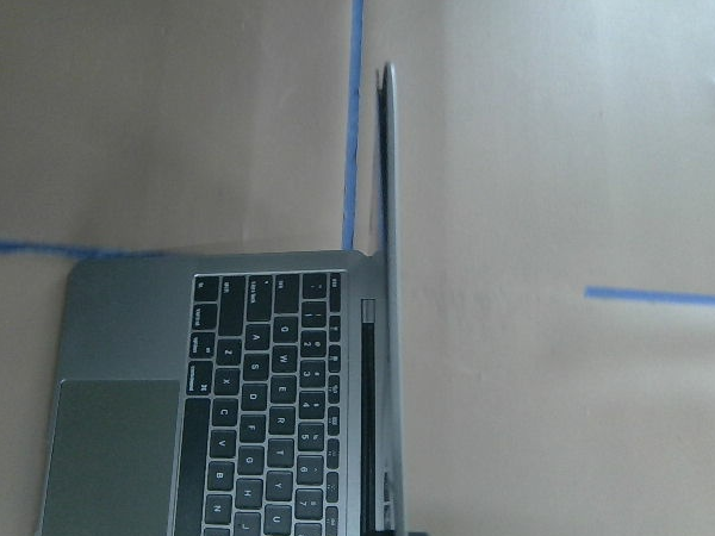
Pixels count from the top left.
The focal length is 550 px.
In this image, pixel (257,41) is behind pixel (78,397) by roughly 10.2 cm.
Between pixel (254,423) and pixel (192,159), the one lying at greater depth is pixel (192,159).
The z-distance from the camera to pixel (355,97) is 47.0 cm.
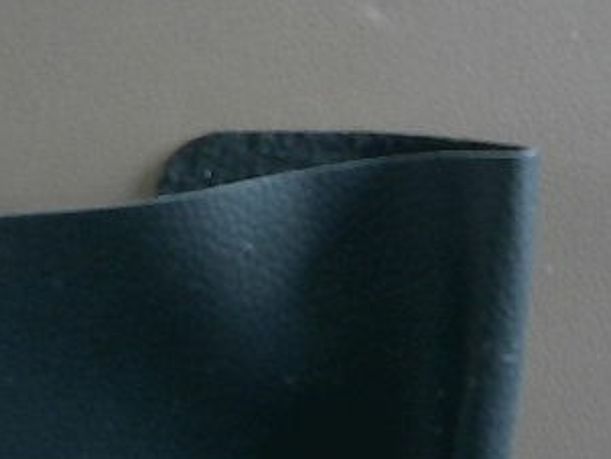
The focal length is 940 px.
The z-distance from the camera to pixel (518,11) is 14.5 cm.
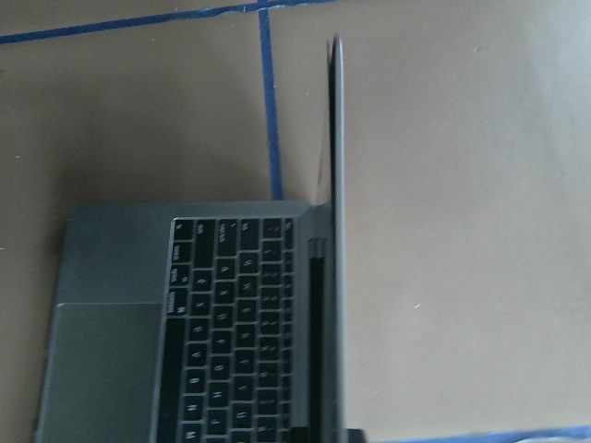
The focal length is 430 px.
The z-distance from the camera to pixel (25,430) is 33.4 cm.
